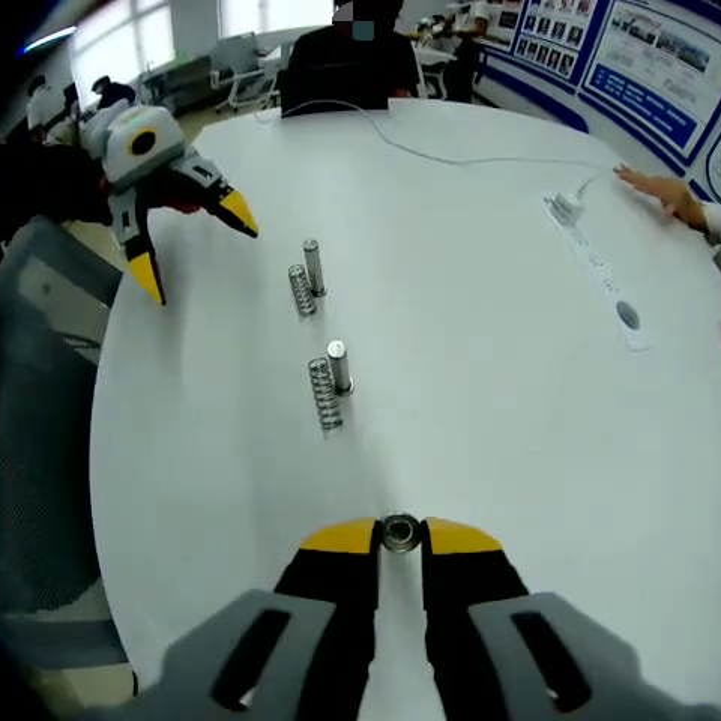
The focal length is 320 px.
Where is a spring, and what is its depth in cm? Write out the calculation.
Location: (322, 379)
Edges: (316, 358), (333, 426)
Apparent span = √((333 - 316)² + (426 - 358)²) = 70 px
True span ≈ 5.3 cm
Distance from the camera = focal length · true span / apparent span = 320 · 5.3 / 70 = 24.2 cm
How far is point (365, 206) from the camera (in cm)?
33.1
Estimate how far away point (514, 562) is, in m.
0.189
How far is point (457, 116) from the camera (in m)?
0.523
